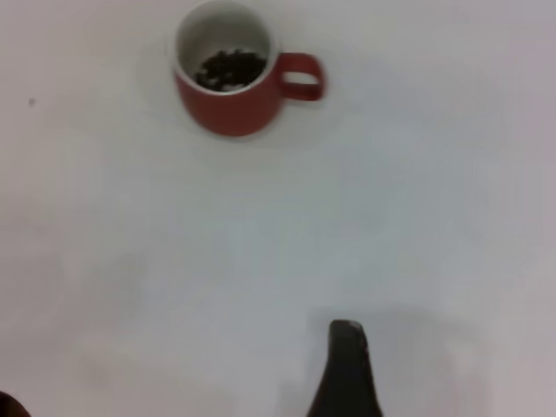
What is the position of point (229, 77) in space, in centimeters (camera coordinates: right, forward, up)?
(-3.8, 46.2, 11.8)

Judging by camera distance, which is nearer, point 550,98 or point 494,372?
point 494,372

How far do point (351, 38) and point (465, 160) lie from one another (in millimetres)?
154

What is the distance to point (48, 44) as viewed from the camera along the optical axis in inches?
19.56

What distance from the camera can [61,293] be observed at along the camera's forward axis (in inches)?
17.74

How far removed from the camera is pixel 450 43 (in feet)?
1.630

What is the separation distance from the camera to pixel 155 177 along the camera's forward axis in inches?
18.55

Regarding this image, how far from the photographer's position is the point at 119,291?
45.0 centimetres

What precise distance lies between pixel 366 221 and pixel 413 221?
4.1 centimetres

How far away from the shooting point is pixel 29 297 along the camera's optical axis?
450mm

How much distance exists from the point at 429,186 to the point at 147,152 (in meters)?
0.253

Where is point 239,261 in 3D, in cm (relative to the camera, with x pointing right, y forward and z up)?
(-2.9, 45.4, -4.2)

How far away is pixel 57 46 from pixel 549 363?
51.2 cm

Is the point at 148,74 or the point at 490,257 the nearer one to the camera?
the point at 490,257

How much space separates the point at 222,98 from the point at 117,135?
12.8 centimetres

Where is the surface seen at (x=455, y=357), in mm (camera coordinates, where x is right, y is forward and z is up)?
(149, 436, -119)

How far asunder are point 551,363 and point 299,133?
0.936ft

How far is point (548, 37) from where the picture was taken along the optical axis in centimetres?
49.7

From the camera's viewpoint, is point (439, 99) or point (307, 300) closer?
point (307, 300)

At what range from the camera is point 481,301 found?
446 mm

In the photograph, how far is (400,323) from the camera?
442 mm
